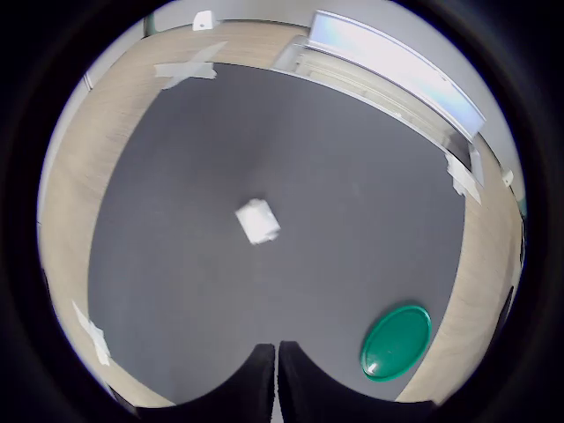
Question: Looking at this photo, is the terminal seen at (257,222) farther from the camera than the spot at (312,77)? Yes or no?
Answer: no

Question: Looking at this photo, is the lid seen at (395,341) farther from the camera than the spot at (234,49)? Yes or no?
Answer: no

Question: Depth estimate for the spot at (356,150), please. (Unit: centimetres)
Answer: 21.4

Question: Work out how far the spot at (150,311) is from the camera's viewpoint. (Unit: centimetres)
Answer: 17.0

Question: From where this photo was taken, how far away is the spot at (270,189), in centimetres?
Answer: 20.0

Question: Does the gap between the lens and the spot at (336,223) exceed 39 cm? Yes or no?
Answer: no

